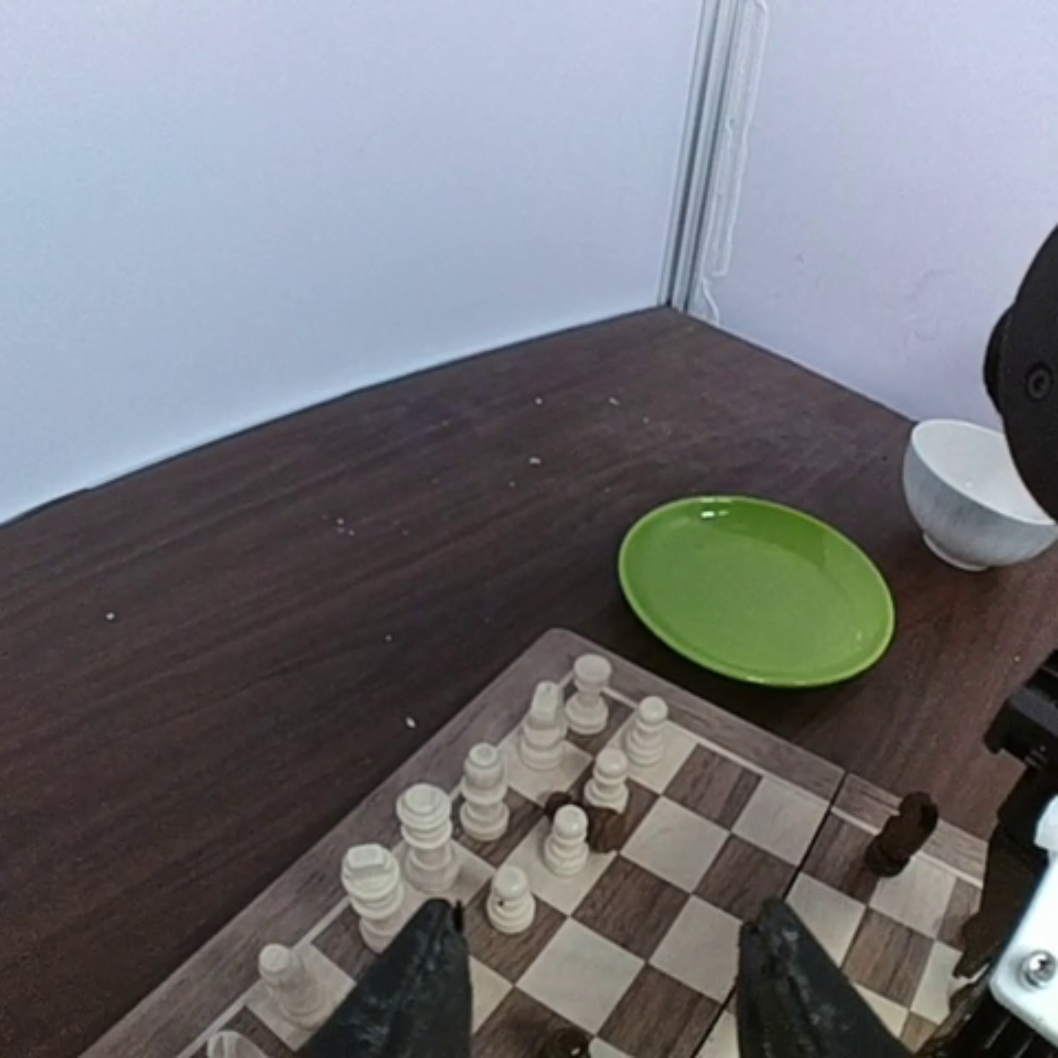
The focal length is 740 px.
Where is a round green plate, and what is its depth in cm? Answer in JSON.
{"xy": [757, 589], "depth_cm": 39.7}
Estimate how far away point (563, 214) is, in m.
0.644
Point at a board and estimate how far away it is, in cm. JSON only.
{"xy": [741, 816], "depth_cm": 26.1}
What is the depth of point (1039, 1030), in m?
0.089
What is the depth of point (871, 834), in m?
0.258
